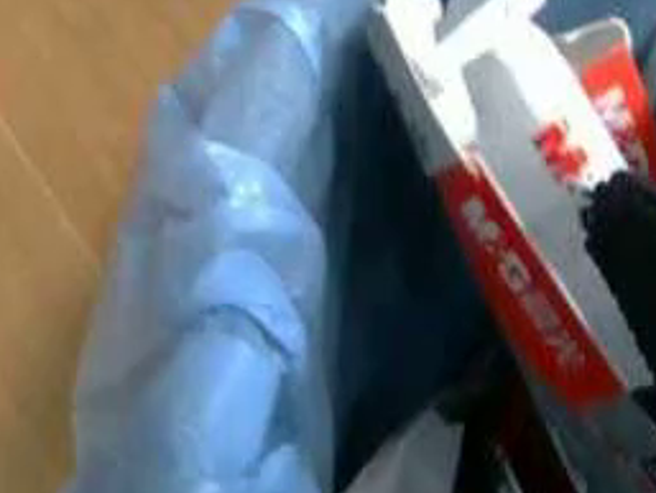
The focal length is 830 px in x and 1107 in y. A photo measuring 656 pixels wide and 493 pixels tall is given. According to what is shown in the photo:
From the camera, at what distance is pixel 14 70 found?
1.301 ft

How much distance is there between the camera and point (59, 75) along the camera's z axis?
400 millimetres

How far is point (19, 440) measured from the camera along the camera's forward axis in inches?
13.67

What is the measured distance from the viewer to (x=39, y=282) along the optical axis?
36.7cm
